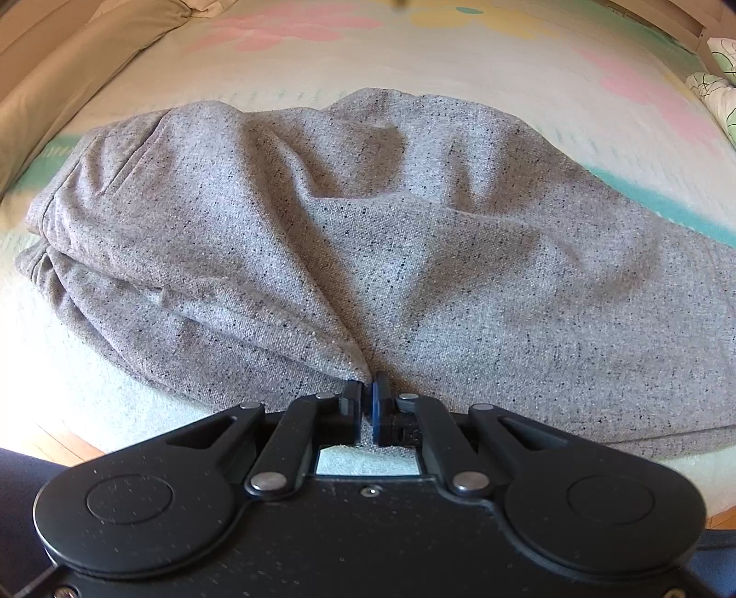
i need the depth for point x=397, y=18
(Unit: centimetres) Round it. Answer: That's 38 centimetres.
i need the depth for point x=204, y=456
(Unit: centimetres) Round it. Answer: That's 6 centimetres.
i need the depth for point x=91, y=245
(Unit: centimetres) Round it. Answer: That's 15 centimetres.
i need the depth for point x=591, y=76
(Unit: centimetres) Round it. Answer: That's 33 centimetres.
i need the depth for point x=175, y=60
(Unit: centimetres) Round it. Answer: That's 35 centimetres.
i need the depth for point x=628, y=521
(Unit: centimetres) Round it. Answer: That's 4 centimetres.
